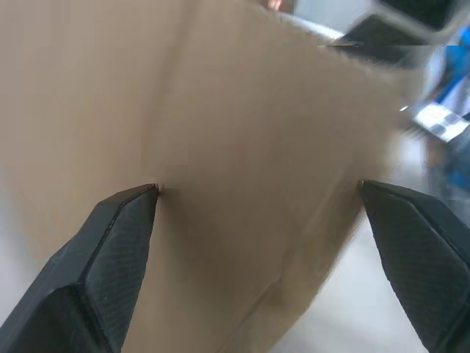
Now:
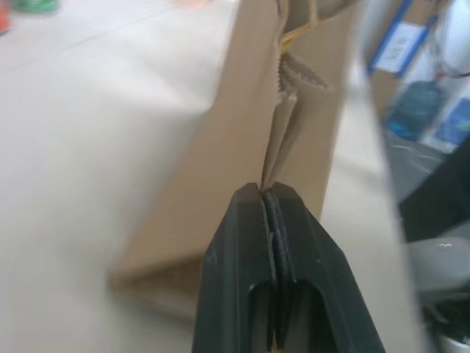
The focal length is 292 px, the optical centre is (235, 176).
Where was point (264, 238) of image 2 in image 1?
on the gripper
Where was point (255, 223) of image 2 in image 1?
on the gripper
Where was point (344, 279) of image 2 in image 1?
on the gripper
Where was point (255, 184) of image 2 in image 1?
moved
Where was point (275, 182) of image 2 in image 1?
moved
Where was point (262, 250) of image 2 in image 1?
on the gripper
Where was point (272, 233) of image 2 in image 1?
on the gripper
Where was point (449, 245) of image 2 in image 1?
out of view
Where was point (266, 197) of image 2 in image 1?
on the gripper
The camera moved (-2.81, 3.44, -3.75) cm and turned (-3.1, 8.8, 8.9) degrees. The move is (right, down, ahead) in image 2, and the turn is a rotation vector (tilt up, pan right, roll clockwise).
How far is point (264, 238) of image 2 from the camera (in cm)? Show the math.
In image 1: it moves with the camera, so can't triangulate
Depth by eye ≈ 6.4 cm
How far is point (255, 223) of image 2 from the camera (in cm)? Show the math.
In image 1: it moves with the camera, so can't triangulate
Depth by eye ≈ 6.8 cm
